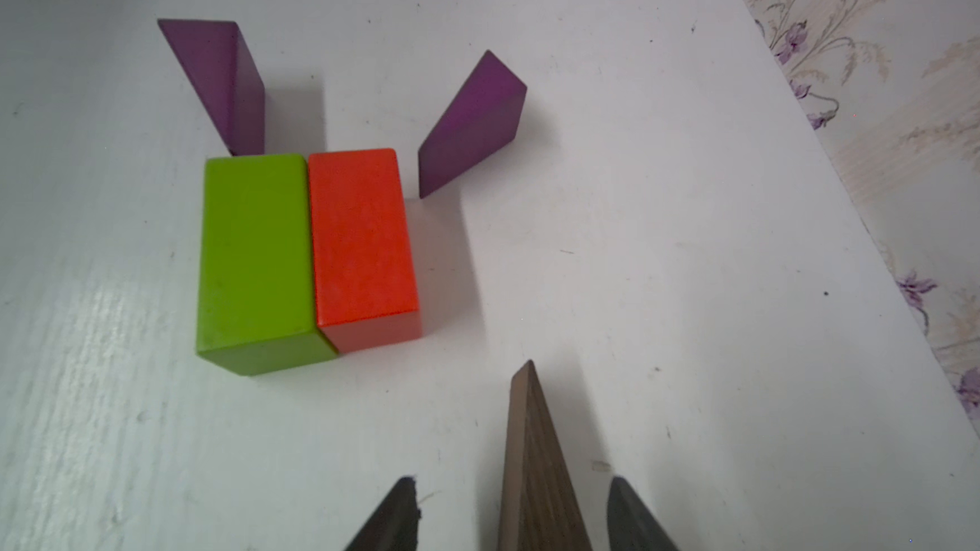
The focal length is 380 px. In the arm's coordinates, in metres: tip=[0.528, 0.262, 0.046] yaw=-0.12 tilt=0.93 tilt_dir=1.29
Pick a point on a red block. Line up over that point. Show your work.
Red block: pixel (363, 267)
Going straight down, the gripper lands at: (483, 495)
Error right in the picture ≈ -0.046 m
Error up in the picture ≈ 0.060 m
Picture right, in the arm's axes = (cos(yaw), sin(yaw)) = (cos(-0.12), sin(-0.12)) = (0.993, -0.120)
Picture up, in the arm's axes = (-sin(yaw), cos(yaw)) = (0.120, 0.993)
Move = error right × picture right + error up × picture up = -0.046 × (0.993, -0.120) + 0.060 × (0.120, 0.993) = (-0.038, 0.065) m
New position = tip + move = (0.528, 0.262) + (-0.038, 0.065) = (0.490, 0.327) m
Length of the move = √((-0.038)² + 0.065²) = 0.075 m
Lined up already (within 0.02 m)? 0.075 ≥ 0.02, so no
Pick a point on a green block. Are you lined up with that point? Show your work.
Green block: pixel (259, 332)
Going straight down, the gripper lands at: (483, 495)
Error right in the picture ≈ -0.069 m
Error up in the picture ≈ 0.038 m
Picture right, in the arm's axes = (cos(yaw), sin(yaw)) = (cos(-0.12), sin(-0.12)) = (0.993, -0.120)
Picture up, in the arm's axes = (-sin(yaw), cos(yaw)) = (0.120, 0.993)
Move = error right × picture right + error up × picture up = -0.069 × (0.993, -0.120) + 0.038 × (0.120, 0.993) = (-0.064, 0.046) m
New position = tip + move = (0.528, 0.262) + (-0.064, 0.046) = (0.464, 0.308) m
Length of the move = √((-0.064)² + 0.046²) = 0.079 m
Lined up (within 0.02 m)? 0.079 ≥ 0.02, so no
